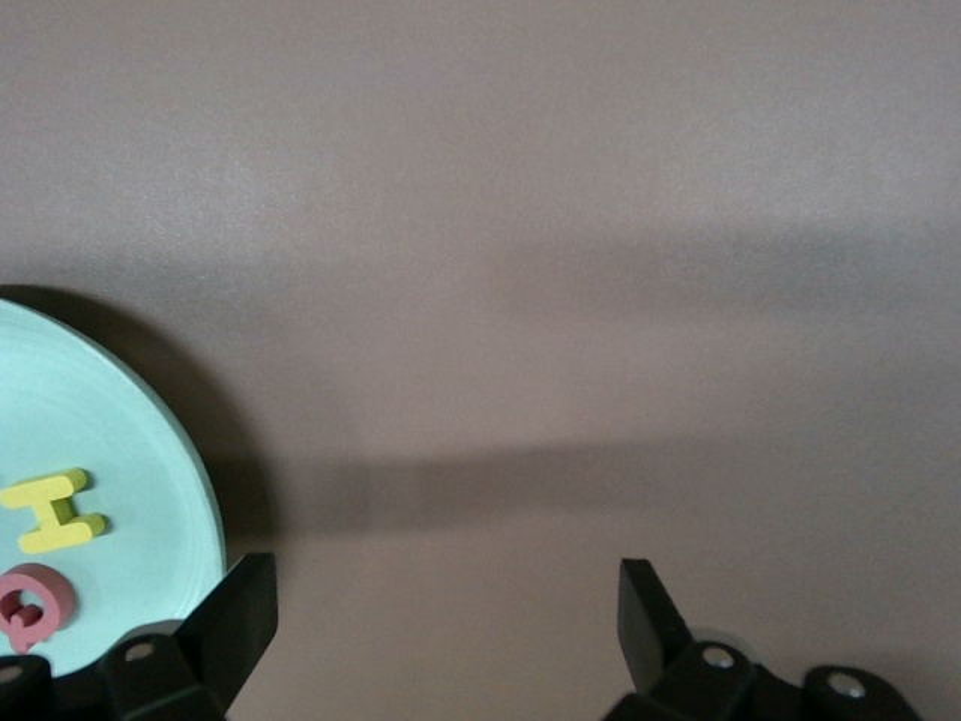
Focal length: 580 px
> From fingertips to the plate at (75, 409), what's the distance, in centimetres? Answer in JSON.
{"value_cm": 17.3}
